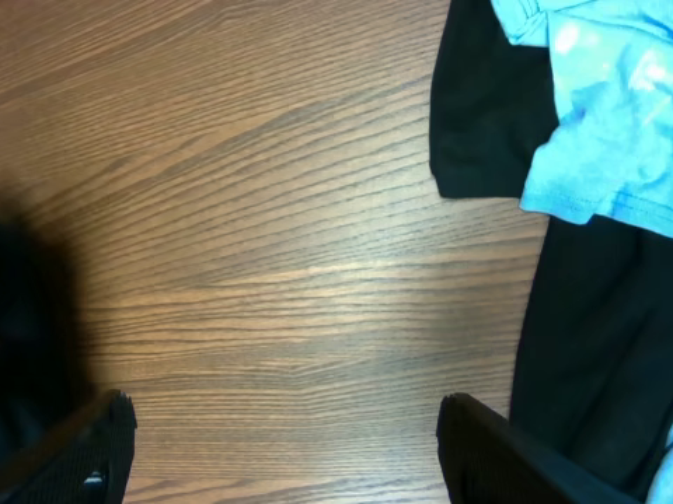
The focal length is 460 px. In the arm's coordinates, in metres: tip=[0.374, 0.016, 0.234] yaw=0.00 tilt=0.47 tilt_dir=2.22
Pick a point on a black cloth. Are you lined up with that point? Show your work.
Black cloth: at (614, 357)
Going straight down, the gripper lands at: (386, 278)
Gap right in the picture ≈ 0.140 m
Gap up in the picture ≈ -0.043 m
Picture right, in the arm's axes = (cos(yaw), sin(yaw)) = (cos(0.00), sin(0.00)) = (1.000, 0.000)
Picture up, in the arm's axes = (-sin(yaw), cos(yaw)) = (0.000, 1.000)
Move = gap right × picture right + gap up × picture up = 0.140 × (1.000, 0.000) + (-0.043) × (0.000, 1.000) = (0.140, -0.043) m
New position = tip + move = (0.374, 0.016) + (0.140, -0.043) = (0.514, -0.027) m
Distance to move = √(0.140² + (-0.043)²) = 0.146 m
Lined up (within 0.02 m)? 0.146 ≥ 0.02, so no
